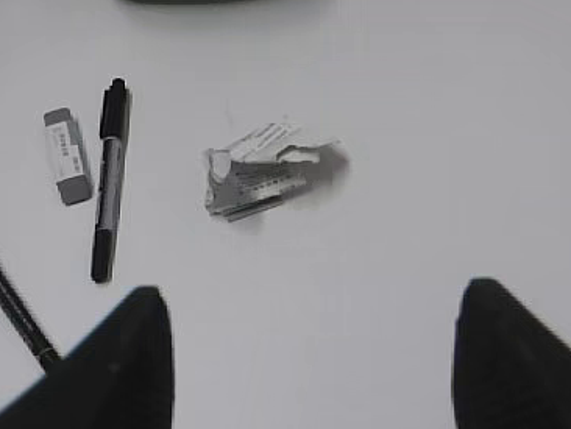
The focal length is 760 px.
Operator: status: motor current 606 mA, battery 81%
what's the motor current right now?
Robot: the motor current is 606 mA.
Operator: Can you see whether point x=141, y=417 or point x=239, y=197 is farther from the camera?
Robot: Point x=239, y=197
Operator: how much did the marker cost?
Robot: can't tell from the photo
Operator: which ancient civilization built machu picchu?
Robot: machu picchu was built by the inca in the 15th century.
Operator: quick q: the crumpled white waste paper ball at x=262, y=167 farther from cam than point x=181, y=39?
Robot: Nope
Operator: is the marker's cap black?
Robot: yes, it is
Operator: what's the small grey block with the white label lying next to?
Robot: it's next to a marker pen.
